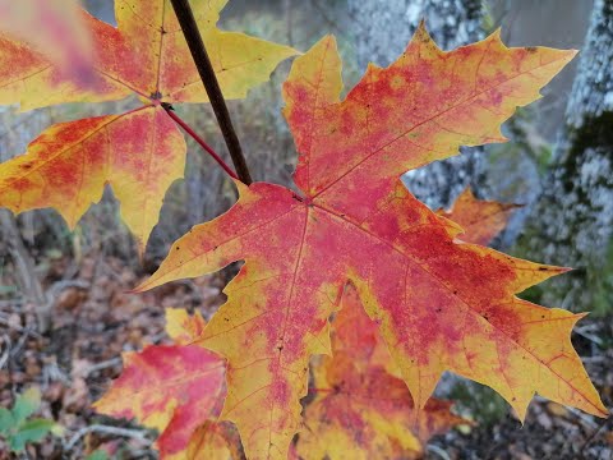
- Can you estimate how far the maple leaf seen at 478,217 is from the thin stick seen at 106,431 (millimeters)?
- 416 mm
- Find the depth of the spot at 608,182. Give it in millimeters.
- 625 mm
- Does the thin stick seen at 106,431 lie farther from the camera than the maple leaf seen at 478,217? Yes or no?
- yes
- I'd like the distance from the camera to the spot at 167,381. Give it in millimeters.
- 458 mm
